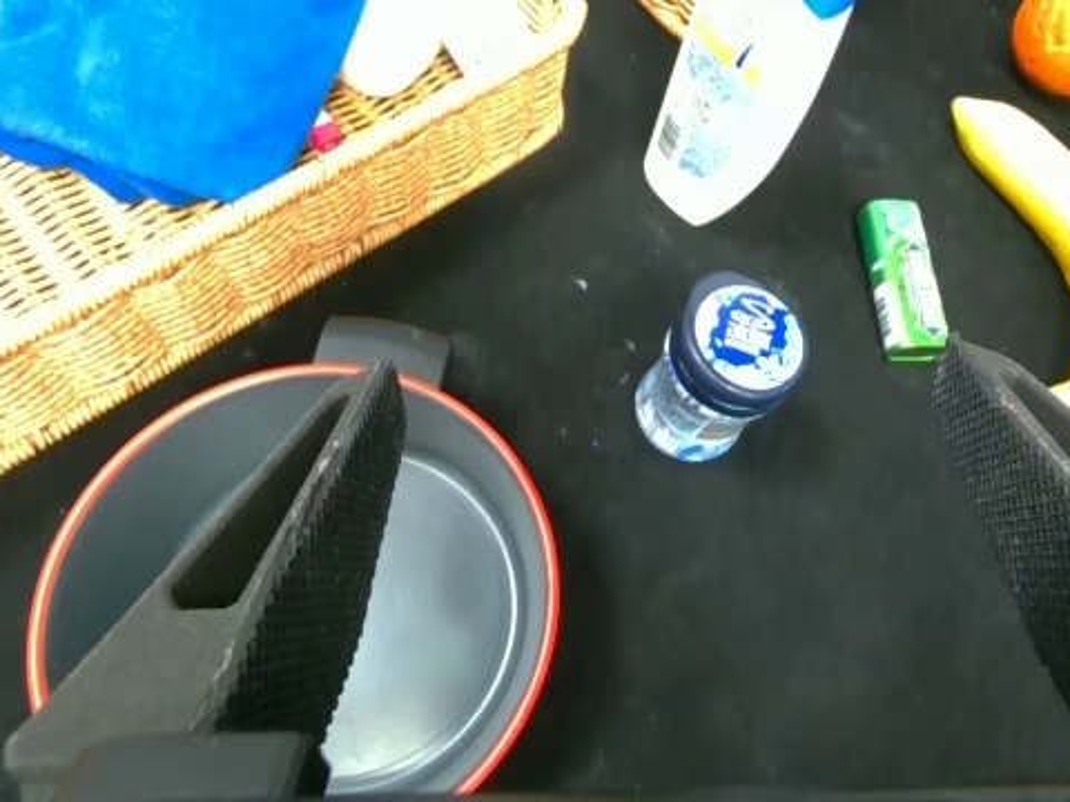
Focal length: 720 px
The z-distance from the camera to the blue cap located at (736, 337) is 24.8 cm.
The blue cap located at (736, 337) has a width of 4.5 cm.
